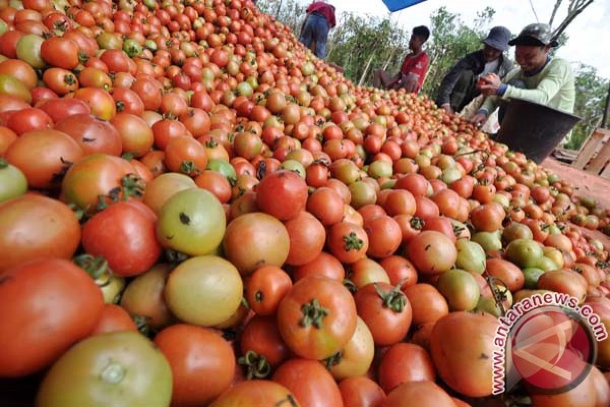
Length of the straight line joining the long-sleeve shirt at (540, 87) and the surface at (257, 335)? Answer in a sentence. It's about 2.37 m.
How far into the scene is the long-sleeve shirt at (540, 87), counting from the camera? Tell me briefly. Maybe 2.23 m.
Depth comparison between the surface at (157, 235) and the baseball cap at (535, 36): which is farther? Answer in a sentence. The baseball cap at (535, 36) is the more distant one.
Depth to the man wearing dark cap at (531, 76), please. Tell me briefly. About 2.33 m.
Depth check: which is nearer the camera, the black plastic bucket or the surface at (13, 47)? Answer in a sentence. It looks like the surface at (13, 47) is nearer.
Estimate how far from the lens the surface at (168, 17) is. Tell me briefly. Around 1.85 m.
